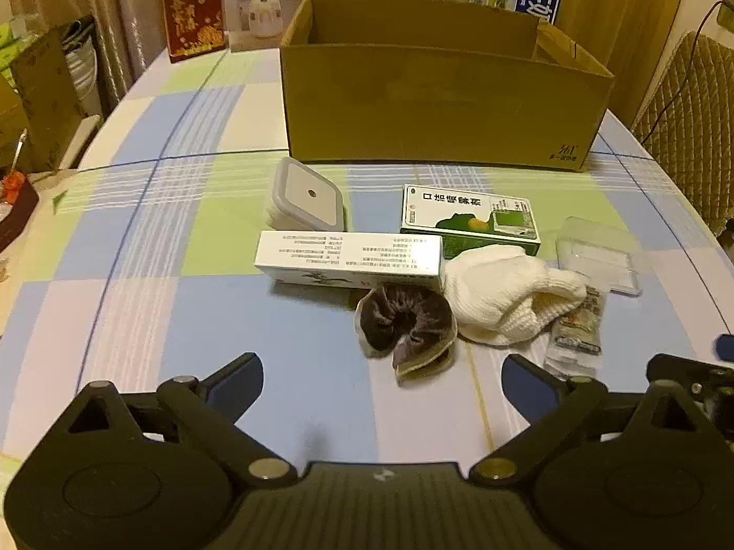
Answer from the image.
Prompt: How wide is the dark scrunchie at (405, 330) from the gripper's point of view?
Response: 6.2 cm

